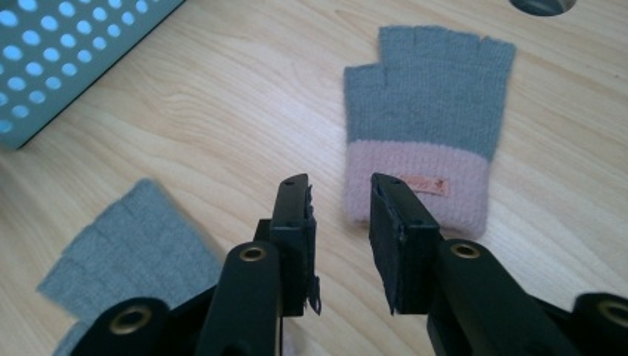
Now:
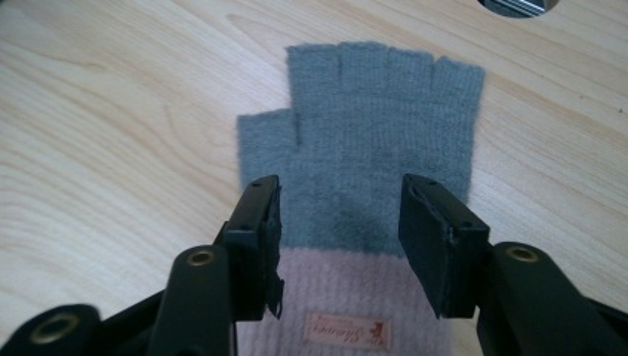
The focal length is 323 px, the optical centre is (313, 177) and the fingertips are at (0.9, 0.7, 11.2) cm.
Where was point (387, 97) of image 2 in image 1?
[446, 59]
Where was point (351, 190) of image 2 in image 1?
[422, 109]
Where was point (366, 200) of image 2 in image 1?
[432, 115]
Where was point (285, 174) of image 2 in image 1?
[376, 102]
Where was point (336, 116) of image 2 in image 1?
[412, 69]
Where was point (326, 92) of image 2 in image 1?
[405, 55]
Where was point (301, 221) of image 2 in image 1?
[387, 128]
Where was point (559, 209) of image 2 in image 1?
[567, 135]
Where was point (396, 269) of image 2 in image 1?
[451, 154]
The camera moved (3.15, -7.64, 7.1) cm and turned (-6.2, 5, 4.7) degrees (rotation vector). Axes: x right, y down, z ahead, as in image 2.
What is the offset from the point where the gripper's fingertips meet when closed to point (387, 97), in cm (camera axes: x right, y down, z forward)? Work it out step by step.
In image 1: (446, 59)
Lens distortion: small
Corrected for the turn = (446, 59) rotated by (6.2, -5, -4.7) degrees = (408, 12)
Shift in y = 12 − 97 = -85 px
Pixels from centre = 12 − 177 = -165 px
Depth = (focal length × move down − pixels from centre × move ahead) / shift = (323 × (-7.64) − (-165) × 7.1) / (-85) = (-2467.72 − (-1171.5)) / (-85) = -1296.22 / (-85) = 15.2 cm
Right of the camera = (x − centre x) × depth / focal length = (387 − 313) × 15.2 / 323 = 3.5 cm
Down from the camera = (y − centre y) × depth / focal length = (97 − 177) × 15.2 / 323 = -3.8 cm
Offset = (right, down, depth) − fingertips = (3.5, -3.8, 15.2) − (0.9, 0.7, 11.2) = (2.6, -4.5, 4.0) cm
Between the fingers? no
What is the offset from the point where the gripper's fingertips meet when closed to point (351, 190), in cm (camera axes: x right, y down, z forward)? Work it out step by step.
In image 1: (422, 109)
Lens distortion: small
Corrected for the turn = (422, 109) rotated by (6.2, -5, -4.7) degrees = (387, 66)
Shift in y = 66 − 190 = -124 px
Pixels from centre = 66 − 177 = -111 px
Depth = (focal length × move down − pixels from centre × move ahead) / shift = (323 × (-7.64) − (-111) × 7.1) / (-124) = (-2467.72 − (-788.1)) / (-124) = -1679.62 / (-124) = 13.5 cm
Right of the camera = (x − centre x) × depth / focal length = (351 − 313) × 13.5 / 323 = 1.6 cm
Down from the camera = (y − centre y) × depth / focal length = (190 − 177) × 13.5 / 323 = 0.5 cm
Offset = (right, down, depth) − fingertips = (1.6, 0.5, 13.5) − (0.9, 0.7, 11.2) = (0.7, -0.2, 2.3) cm
Between the fingers? no
